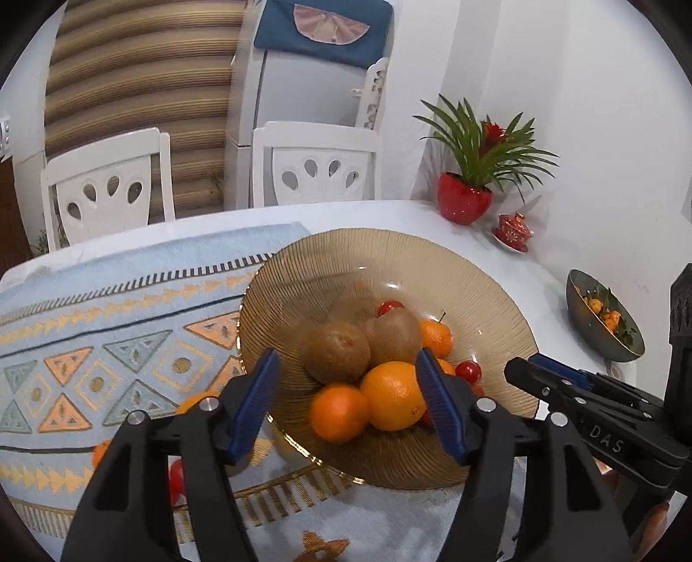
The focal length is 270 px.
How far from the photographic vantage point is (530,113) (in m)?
0.486

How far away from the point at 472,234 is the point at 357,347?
0.566m

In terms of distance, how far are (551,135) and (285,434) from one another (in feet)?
2.678

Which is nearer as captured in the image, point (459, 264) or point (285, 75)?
point (459, 264)

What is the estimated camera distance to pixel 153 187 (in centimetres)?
125.0

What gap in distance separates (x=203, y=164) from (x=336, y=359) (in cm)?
166.8

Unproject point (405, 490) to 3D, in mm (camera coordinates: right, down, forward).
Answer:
(31, 110, 109)

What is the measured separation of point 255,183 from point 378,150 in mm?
356

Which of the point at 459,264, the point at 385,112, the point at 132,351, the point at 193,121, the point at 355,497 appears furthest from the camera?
the point at 193,121

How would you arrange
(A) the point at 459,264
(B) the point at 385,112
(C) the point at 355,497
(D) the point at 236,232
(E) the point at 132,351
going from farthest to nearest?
(B) the point at 385,112, (D) the point at 236,232, (A) the point at 459,264, (E) the point at 132,351, (C) the point at 355,497

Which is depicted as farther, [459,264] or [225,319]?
[459,264]

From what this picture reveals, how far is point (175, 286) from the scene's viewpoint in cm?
27.2

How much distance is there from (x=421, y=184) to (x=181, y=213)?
4.869 ft

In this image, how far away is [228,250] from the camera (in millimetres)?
366

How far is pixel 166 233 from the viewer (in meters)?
0.381

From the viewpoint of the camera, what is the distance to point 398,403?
0.177 m

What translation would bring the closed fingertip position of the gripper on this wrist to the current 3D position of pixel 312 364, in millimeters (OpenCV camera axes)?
(-26, 28, 75)

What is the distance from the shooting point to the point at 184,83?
3.185 feet

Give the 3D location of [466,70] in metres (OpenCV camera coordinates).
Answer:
(0.334, -0.600, 0.508)

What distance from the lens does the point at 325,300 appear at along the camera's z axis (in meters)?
0.294

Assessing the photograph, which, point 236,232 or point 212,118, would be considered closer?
point 236,232

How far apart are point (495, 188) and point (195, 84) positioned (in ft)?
5.265

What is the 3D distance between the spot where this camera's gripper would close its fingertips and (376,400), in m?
0.074

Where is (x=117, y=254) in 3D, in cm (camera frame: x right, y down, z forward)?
(-36.5, -5.0, 30.9)

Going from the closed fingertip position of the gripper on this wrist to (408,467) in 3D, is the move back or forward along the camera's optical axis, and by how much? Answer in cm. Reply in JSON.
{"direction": "forward", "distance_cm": 2.0}

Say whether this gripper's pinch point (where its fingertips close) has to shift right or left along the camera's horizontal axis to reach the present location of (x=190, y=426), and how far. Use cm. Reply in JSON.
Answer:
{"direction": "left", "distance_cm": 4.6}

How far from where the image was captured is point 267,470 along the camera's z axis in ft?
0.522
